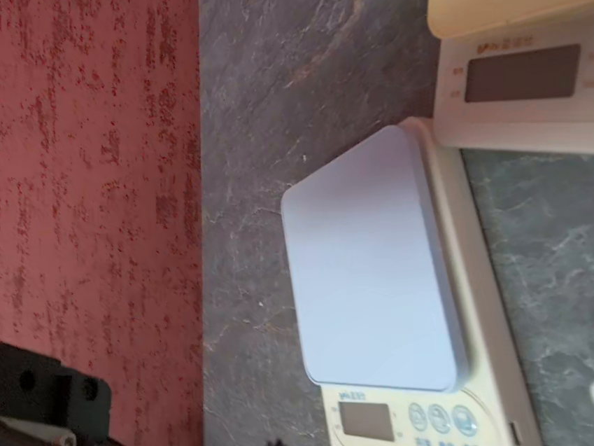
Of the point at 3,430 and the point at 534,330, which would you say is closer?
the point at 3,430

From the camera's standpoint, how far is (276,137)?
0.430 meters

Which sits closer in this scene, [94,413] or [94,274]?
[94,413]

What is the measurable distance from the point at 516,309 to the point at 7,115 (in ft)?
1.758

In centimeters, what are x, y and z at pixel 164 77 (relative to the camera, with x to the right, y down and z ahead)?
(-18.1, -18.6, 61.5)

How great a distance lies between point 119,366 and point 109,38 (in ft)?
1.312

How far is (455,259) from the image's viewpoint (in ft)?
0.819

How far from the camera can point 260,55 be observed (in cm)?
45.2

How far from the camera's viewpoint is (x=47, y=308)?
1.733ft

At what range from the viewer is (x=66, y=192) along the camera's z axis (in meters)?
0.541

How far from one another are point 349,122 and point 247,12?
0.207 meters

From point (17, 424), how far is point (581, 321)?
219 mm

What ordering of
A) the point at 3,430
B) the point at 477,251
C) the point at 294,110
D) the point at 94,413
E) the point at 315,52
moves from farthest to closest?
1. the point at 294,110
2. the point at 315,52
3. the point at 477,251
4. the point at 94,413
5. the point at 3,430

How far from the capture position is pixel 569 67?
8.11 inches

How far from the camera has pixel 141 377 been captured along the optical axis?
593 millimetres

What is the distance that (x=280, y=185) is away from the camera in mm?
426

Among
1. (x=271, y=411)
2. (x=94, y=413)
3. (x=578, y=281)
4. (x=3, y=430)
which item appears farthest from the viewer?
(x=271, y=411)

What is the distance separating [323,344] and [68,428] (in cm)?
19.0

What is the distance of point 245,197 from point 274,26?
6.13 inches

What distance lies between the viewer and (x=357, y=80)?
33.7cm

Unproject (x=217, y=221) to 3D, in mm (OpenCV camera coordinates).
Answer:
(-95, -2, 544)

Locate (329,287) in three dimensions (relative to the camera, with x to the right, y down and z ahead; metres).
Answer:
(0.017, 0.037, 0.309)

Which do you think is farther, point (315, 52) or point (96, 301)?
point (96, 301)
